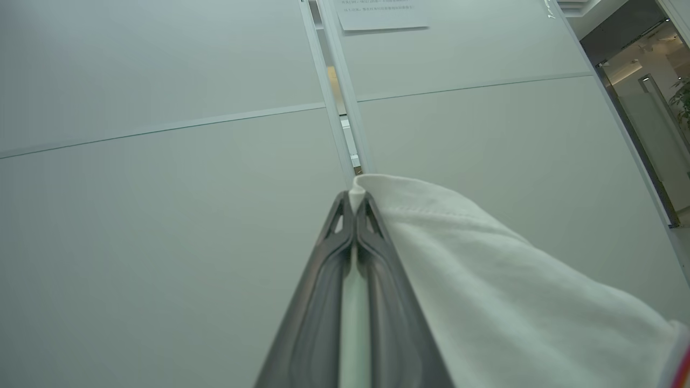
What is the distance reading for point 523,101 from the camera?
2.755 feet

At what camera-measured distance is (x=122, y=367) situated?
1.685 ft

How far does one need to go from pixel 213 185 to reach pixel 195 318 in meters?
0.299

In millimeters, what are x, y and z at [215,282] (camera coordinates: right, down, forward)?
(-286, 217, 586)

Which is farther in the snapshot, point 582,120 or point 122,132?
point 582,120

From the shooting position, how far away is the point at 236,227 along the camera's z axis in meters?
0.625

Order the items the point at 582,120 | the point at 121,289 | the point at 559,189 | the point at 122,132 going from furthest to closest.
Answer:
the point at 582,120 > the point at 559,189 > the point at 122,132 > the point at 121,289

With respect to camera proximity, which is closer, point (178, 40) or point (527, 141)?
point (178, 40)

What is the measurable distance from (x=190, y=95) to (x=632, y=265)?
133.4cm

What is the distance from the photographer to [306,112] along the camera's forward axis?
72.7cm

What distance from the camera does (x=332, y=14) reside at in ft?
2.616

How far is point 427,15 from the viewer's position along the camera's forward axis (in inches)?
33.80

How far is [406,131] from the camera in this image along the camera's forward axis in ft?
2.455

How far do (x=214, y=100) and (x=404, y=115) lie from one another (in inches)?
20.32

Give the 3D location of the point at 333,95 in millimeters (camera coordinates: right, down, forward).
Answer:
(-29, -253, 743)

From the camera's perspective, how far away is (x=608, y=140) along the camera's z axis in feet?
2.794

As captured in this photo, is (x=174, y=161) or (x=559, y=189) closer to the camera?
(x=174, y=161)

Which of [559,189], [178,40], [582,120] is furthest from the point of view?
[582,120]

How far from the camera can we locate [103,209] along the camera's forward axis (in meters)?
0.586

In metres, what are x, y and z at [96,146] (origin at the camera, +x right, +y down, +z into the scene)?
(-0.595, -0.094, 0.615)

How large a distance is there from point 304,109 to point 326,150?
0.132 m

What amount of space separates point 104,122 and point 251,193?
1.296ft

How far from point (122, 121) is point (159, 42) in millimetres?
241
